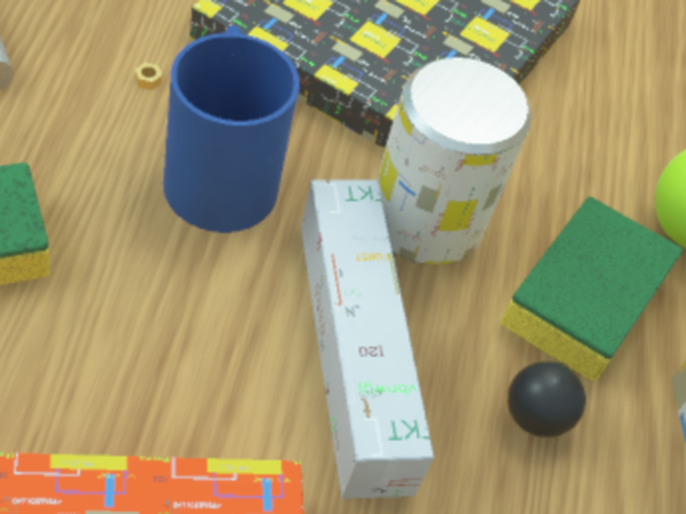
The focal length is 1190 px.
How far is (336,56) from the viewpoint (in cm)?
80.3

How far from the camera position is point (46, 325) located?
0.673 m

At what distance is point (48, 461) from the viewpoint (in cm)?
57.5

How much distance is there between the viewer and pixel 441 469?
661 millimetres

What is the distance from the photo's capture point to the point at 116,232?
0.722 m

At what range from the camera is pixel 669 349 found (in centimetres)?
73.8

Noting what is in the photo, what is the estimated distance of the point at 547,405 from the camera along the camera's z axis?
65.4 cm

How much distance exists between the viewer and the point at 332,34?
0.816 meters

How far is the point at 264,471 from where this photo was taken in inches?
23.36
